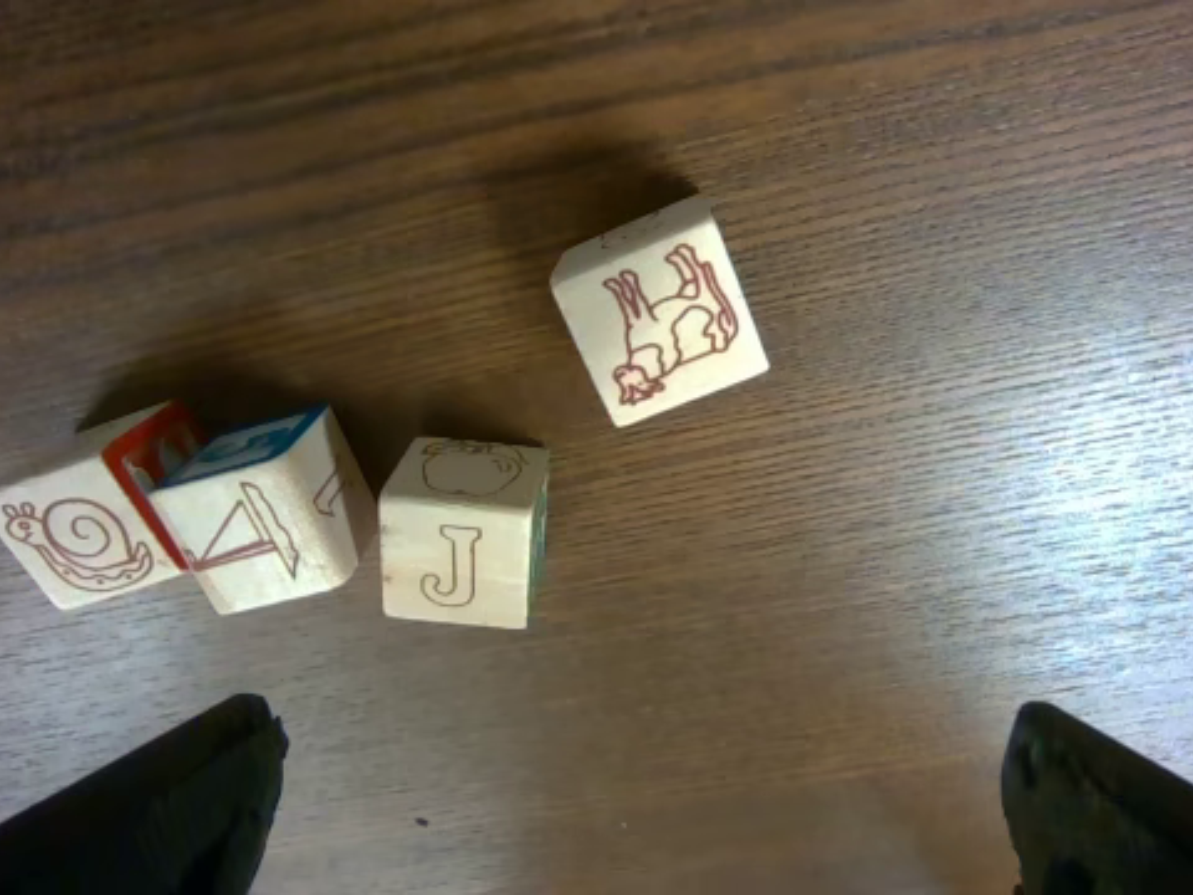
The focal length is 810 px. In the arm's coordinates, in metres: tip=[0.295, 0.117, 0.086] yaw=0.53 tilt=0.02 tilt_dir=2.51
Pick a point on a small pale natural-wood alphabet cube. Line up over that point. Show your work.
Small pale natural-wood alphabet cube: at (466, 486)
Going straight down, the gripper lands at: (644, 432)
Offset right in the image ≈ -0.036 m
Offset up in the image ≈ -0.002 m
Image right, in the arm's axes = (cos(yaw), sin(yaw)) = (cos(0.53), sin(0.53)) = (0.863, 0.506)
Image up, in the arm's axes = (-sin(yaw), cos(yaw)) = (-0.506, 0.863)
Move = offset right × image right + offset up × image up = -0.036 × (0.863, 0.506) + (-0.002) × (-0.506, 0.863) = (-0.030, -0.020) m
Target = tip + move = (0.295, 0.117) + (-0.030, -0.020) = (0.265, 0.097) m
Length of the move = √((-0.030)² + (-0.020)²) = 0.036 m
Lined up before moving (within 0.02 m)? 0.036 ≥ 0.02, so no
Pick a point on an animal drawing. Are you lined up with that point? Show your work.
Animal drawing: at (75, 533)
Going straight down, the gripper lands at: (644, 432)
Offset right in the image ≈ -0.113 m
Offset up in the image ≈ -0.010 m
Image right, in the arm's axes = (cos(yaw), sin(yaw)) = (cos(0.53), sin(0.53)) = (0.863, 0.506)
Image up, in the arm's axes = (-sin(yaw), cos(yaw)) = (-0.506, 0.863)
Move = offset right × image right + offset up × image up = -0.113 × (0.863, 0.506) + (-0.010) × (-0.506, 0.863) = (-0.092, -0.066) m
Target = tip + move = (0.295, 0.117) + (-0.092, -0.066) = (0.203, 0.051) m
Length of the move = √((-0.092)² + (-0.066)²) = 0.113 m
Lined up (within 0.02 m)? 0.113 ≥ 0.02, so no
